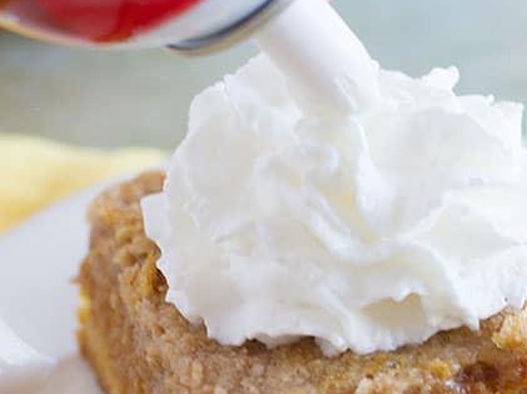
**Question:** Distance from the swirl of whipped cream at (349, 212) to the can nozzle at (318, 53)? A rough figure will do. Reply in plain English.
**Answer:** Looks like 27 millimeters.

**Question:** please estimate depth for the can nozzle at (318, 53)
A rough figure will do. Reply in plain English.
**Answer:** The camera is 325 millimeters from the can nozzle at (318, 53).

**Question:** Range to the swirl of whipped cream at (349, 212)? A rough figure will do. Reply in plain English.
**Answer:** It's roughly 339 millimeters from the lens.

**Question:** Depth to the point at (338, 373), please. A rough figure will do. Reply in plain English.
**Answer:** The camera is 331 millimeters from the point at (338, 373).

